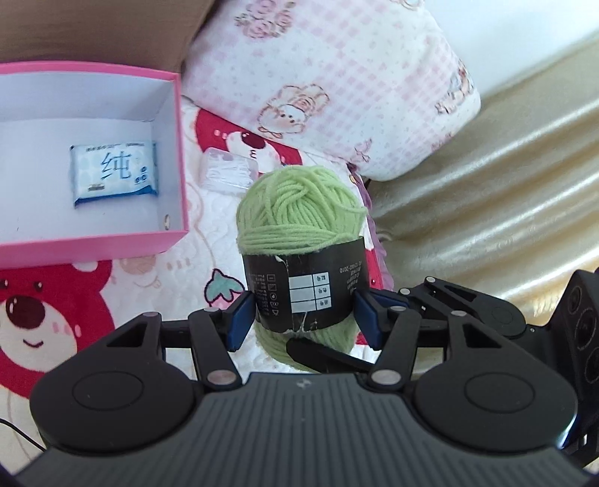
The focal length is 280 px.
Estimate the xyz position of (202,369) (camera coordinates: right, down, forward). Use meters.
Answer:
(-0.025, 0.035, 0.062)

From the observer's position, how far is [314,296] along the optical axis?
0.132 meters

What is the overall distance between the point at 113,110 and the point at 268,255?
13.48 inches

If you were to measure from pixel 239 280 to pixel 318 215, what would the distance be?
278mm

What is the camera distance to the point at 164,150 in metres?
0.307

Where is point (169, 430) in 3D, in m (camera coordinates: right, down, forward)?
(-0.027, 0.041, 0.042)

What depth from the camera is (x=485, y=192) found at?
0.724 metres

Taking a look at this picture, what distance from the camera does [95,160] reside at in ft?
0.889

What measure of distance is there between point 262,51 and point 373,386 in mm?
414

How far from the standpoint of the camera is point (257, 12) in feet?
0.935

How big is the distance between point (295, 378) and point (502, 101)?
0.964 m

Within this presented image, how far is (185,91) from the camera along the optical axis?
38.2 cm

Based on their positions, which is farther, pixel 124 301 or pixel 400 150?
pixel 400 150

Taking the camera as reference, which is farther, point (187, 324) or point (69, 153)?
point (69, 153)

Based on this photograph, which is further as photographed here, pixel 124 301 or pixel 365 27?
pixel 365 27

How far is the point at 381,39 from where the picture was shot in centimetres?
35.4

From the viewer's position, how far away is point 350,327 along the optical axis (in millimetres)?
146
